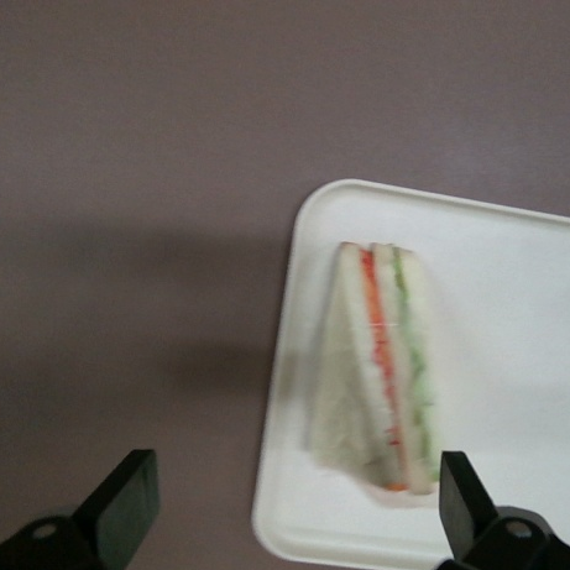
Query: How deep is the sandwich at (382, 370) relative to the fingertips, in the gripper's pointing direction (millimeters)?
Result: 84 millimeters
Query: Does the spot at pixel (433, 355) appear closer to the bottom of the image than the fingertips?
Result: no
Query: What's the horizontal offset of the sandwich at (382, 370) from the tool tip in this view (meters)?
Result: right: 0.035 meters
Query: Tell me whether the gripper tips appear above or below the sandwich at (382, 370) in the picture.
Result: below
